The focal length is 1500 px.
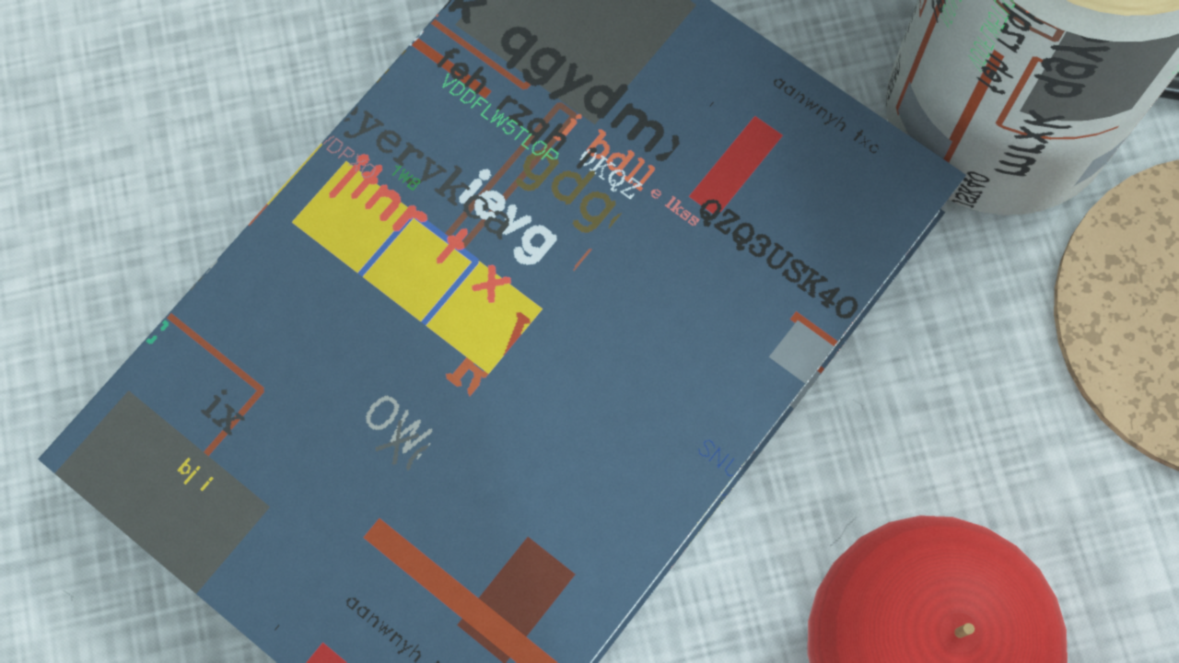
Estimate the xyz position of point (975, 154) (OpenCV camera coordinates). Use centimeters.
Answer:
(10.7, -4.9, 41.2)

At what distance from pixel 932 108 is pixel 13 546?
0.29 metres

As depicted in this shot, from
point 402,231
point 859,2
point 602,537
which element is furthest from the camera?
point 859,2

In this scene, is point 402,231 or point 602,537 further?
point 402,231

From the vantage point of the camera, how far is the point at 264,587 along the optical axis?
0.40m

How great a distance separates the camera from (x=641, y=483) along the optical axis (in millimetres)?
400

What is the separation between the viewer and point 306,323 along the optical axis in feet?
1.36

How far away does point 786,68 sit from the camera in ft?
1.42

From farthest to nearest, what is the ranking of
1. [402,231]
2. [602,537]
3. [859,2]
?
[859,2]
[402,231]
[602,537]

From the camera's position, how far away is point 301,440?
406 mm

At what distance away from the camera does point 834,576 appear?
381 mm

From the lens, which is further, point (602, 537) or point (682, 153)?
point (682, 153)

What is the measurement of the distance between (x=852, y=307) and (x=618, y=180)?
0.07m

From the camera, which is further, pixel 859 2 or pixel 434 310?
pixel 859 2

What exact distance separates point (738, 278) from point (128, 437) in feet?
0.57

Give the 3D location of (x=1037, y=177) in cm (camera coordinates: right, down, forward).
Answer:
(12.5, -4.3, 41.6)

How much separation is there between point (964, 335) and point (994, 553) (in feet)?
0.29

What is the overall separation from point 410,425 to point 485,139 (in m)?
0.09

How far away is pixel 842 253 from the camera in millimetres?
416

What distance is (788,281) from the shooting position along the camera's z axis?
1.360ft

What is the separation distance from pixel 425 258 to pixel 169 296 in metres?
0.09

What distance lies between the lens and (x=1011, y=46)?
357 mm

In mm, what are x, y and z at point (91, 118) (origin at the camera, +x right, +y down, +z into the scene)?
(-156, -67, 468)
